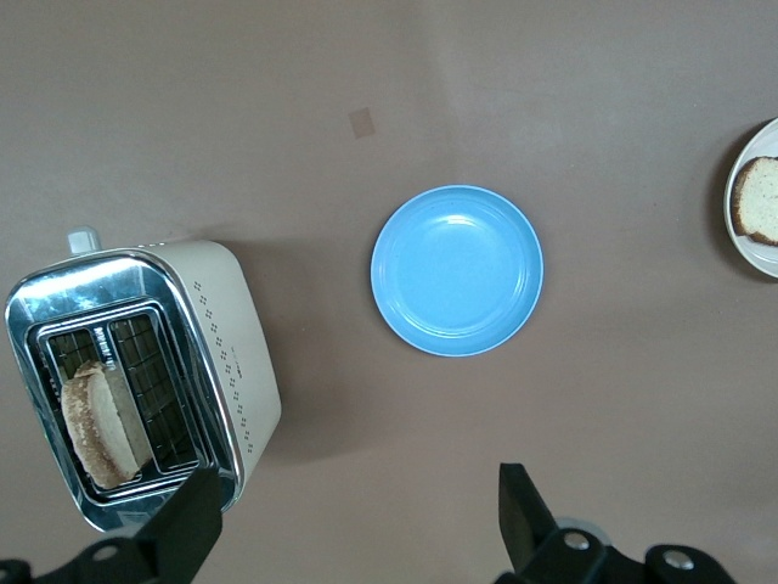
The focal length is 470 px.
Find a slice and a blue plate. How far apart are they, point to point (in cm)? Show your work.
Slice: pixel (755, 191), depth ≈ 54.6 cm
Blue plate: pixel (457, 256), depth ≈ 55.4 cm
Offset in the image plane ≈ 35.6 cm
Depth offset = 55.4 − 54.6 = 0.8 cm
Distance = √(offset in the image plane² + depth offset²) = √(35.6² + 0.8²) = 35.6 cm
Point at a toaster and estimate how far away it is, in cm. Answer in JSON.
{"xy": [163, 310], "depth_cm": 38.4}
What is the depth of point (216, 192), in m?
0.546
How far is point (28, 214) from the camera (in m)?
0.545
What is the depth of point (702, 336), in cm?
58.6
